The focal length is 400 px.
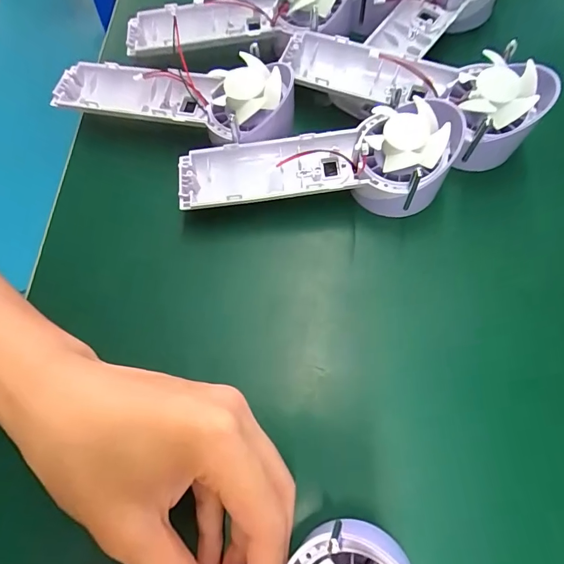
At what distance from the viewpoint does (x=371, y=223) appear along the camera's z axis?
277 mm

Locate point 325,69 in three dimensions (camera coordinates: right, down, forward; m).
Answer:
(0.033, -0.162, 0.308)

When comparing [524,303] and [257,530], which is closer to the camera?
[257,530]

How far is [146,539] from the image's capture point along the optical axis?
164mm

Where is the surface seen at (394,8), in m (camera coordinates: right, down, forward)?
(0.087, -0.213, 0.314)

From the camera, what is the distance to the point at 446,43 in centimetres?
33.7

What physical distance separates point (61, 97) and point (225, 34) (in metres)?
0.129

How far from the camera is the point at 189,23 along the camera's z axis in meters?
0.333

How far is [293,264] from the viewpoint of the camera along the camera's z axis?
0.274 metres

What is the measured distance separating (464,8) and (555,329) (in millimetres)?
249

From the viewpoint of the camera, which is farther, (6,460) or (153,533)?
(6,460)

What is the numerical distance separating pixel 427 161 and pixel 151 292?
8.09 inches

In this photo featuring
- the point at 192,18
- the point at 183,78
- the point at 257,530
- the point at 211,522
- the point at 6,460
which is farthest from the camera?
the point at 192,18

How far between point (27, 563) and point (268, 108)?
30.4 centimetres

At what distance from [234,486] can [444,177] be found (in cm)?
22.6

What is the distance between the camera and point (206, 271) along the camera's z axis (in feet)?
0.953

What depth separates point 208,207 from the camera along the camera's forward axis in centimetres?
26.0

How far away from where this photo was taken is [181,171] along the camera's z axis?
0.870 ft

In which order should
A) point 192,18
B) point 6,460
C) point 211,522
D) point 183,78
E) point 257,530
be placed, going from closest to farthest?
point 257,530 < point 211,522 < point 6,460 < point 183,78 < point 192,18

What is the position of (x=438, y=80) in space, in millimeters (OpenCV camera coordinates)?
(111, -142, 285)

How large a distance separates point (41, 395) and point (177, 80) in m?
0.221

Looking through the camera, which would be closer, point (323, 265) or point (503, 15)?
point (323, 265)

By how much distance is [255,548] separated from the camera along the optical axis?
16.4 cm
